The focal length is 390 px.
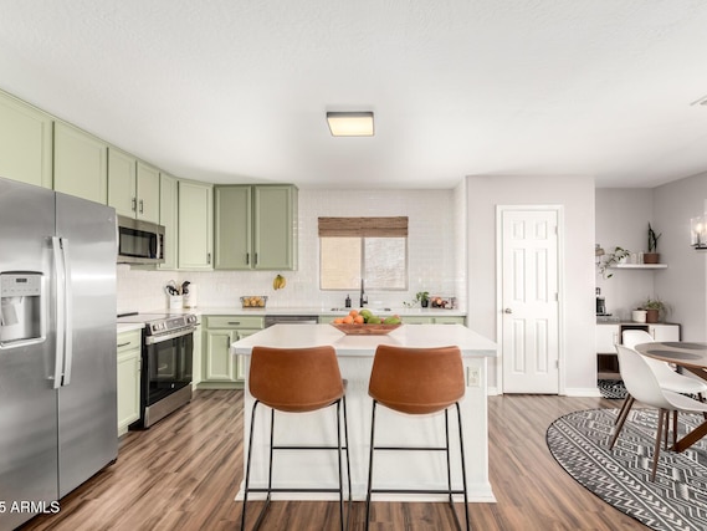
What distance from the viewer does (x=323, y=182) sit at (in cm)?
493

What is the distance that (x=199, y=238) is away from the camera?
4.94 meters

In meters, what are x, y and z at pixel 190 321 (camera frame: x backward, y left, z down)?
(-4.27, 1.73, 0.60)

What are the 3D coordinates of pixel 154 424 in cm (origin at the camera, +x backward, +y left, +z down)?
(-366, 181, 145)

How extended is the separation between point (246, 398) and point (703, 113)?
12.2ft

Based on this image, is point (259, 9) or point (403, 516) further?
point (403, 516)

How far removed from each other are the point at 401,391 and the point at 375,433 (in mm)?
615

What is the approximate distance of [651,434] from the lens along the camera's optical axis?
3230 mm

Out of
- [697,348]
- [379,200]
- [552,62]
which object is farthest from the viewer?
[379,200]

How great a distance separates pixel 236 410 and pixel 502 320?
9.97 ft

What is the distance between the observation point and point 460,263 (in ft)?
16.1

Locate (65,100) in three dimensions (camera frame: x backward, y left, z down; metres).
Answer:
(-2.67, 1.90, -1.09)

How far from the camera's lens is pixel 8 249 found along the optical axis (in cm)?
208

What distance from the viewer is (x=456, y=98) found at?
2.57 metres

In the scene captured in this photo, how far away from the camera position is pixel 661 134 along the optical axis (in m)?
3.17

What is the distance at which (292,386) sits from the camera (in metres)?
1.95

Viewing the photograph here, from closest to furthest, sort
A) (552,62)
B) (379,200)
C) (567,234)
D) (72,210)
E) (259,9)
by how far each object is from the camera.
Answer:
1. (259,9)
2. (552,62)
3. (72,210)
4. (567,234)
5. (379,200)

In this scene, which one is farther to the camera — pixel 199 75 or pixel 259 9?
pixel 199 75

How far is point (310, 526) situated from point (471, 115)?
2.82m

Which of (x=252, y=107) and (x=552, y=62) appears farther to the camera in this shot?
(x=252, y=107)

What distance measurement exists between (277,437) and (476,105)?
99.1 inches

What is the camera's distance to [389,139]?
336 centimetres

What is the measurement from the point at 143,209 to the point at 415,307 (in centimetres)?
335
